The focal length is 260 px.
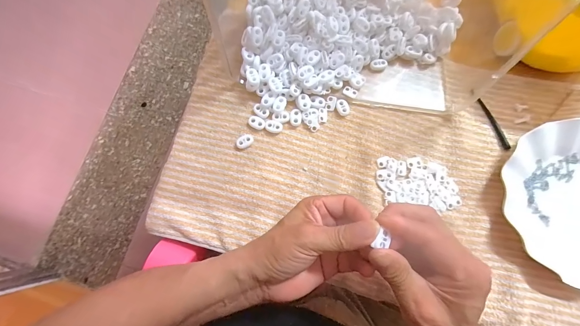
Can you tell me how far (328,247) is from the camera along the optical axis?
22.2cm

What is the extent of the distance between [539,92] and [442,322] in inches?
13.17

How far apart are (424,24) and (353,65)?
4.10 inches

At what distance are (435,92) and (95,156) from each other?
3.141 feet

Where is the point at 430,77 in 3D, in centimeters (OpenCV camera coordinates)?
(18.4, -11.3, 34.9)

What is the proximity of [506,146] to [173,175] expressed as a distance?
1.372 ft

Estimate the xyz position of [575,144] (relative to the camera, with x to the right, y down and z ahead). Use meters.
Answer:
(0.345, -0.023, 0.321)

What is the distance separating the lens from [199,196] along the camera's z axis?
0.326 metres

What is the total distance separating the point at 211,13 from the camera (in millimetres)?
1126

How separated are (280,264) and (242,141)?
167 mm

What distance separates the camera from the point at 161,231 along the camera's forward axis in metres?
0.321

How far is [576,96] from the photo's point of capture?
342mm

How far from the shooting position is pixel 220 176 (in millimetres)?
333

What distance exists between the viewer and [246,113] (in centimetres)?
34.8

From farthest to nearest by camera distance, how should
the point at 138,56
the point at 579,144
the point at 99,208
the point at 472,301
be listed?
the point at 138,56, the point at 99,208, the point at 579,144, the point at 472,301

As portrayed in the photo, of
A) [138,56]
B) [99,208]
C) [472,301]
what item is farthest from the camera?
[138,56]

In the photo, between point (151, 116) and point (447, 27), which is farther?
point (151, 116)

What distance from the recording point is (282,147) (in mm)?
340

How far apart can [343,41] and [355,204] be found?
0.211 m

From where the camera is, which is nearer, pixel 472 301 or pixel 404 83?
pixel 472 301

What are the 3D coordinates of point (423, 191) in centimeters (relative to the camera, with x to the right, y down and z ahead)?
(16.2, 3.4, 32.1)

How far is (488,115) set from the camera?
1.114 ft

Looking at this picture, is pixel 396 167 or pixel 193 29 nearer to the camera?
pixel 396 167
